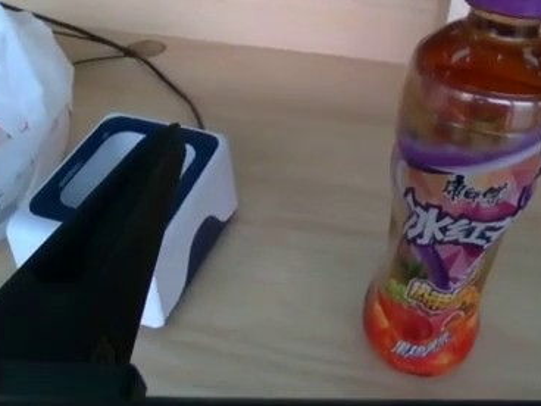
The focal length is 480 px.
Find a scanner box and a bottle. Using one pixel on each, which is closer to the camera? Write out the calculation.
Scanner box: at (205, 211), depth ~ 31.1 cm
Bottle: at (488, 86), depth ~ 16.1 cm
Compare the depths: 16.1 < 31.1
Closer: bottle
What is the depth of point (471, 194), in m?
0.180
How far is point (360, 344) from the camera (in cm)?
29.2
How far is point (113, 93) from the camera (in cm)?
50.6
